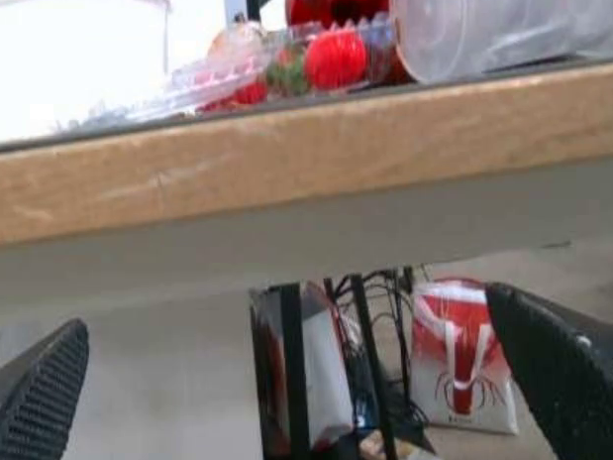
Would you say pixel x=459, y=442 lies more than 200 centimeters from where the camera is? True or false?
False.
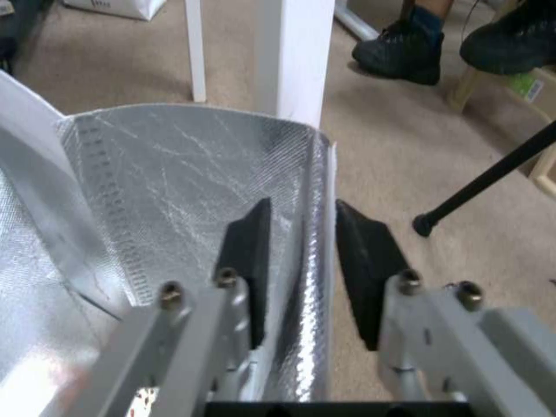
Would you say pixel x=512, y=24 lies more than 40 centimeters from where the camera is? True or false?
True.
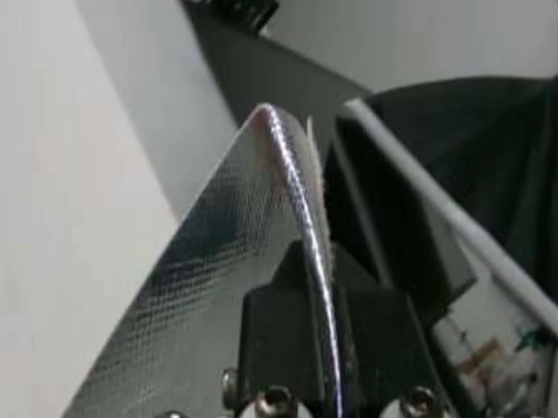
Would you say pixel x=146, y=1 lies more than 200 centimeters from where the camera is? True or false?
False.
